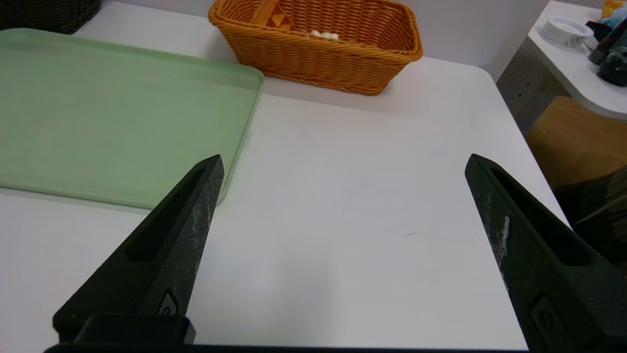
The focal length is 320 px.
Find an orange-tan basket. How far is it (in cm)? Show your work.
Position in the image: (324, 63)
Opposite edges: (230, 47), (422, 47)
Size in pixels = 422 − 230 = 192 px
Actual size ≈ 26.6 cm
Distance = focal length × actual size / size in pixels = 320 × 26.6 / 192 = 44.3 cm
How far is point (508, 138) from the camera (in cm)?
46.6
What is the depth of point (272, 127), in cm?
41.0
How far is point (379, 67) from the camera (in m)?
0.429
